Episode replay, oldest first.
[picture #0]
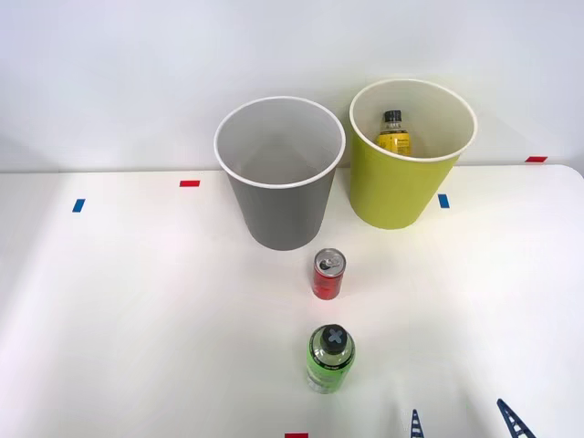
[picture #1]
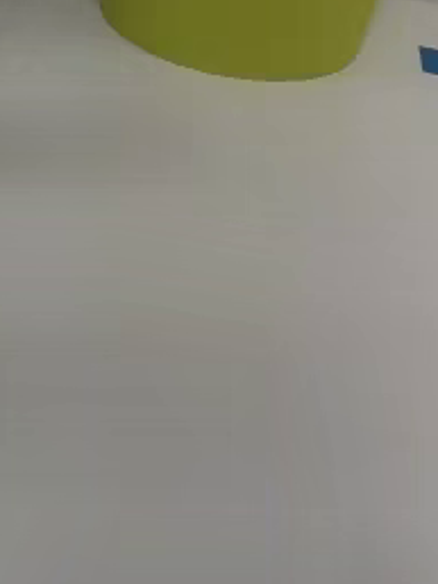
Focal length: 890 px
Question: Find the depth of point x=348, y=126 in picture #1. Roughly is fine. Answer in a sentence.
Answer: Point x=348, y=126 in picture #1 has a depth from the camera of 44 cm.

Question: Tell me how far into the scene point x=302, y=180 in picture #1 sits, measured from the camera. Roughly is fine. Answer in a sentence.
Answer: The camera depth at point x=302, y=180 in picture #1 is 39 cm.

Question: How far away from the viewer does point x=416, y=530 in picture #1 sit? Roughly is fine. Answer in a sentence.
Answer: The z-distance from the camera to point x=416, y=530 in picture #1 is 26 cm.

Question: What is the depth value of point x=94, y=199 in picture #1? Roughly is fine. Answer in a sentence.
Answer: The camera sees point x=94, y=199 in picture #1 at a depth of 36 cm.

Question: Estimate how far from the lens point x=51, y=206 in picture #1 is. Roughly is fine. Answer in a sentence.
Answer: Looking through the camera, point x=51, y=206 in picture #1 is about 35 cm away.

